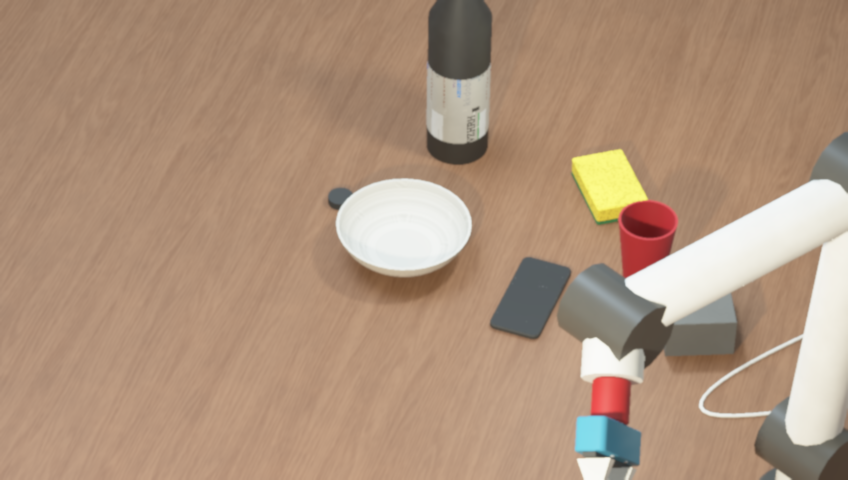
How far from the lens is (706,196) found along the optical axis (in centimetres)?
406.8

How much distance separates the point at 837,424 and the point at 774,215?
1.129 feet

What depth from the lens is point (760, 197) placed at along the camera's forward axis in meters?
4.068

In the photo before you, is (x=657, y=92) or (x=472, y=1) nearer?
(x=472, y=1)

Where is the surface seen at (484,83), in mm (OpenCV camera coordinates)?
(84, -217, 4033)

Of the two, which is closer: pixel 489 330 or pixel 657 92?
pixel 489 330

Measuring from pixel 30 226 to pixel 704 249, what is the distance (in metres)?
1.127

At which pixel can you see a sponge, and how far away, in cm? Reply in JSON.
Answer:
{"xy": [606, 184], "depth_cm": 403.9}

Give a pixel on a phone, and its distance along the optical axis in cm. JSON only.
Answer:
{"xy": [530, 298], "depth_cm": 390.1}

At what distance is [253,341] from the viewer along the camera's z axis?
12.620 ft

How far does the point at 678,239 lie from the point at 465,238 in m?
0.302

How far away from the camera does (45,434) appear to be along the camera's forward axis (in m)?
3.718

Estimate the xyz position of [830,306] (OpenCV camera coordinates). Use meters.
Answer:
(0.470, 0.077, 3.370)

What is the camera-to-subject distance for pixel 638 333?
3253mm

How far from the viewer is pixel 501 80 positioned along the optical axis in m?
4.250

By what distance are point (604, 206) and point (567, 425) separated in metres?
0.394

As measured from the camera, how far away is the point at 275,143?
414.1 centimetres

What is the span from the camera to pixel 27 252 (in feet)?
13.020
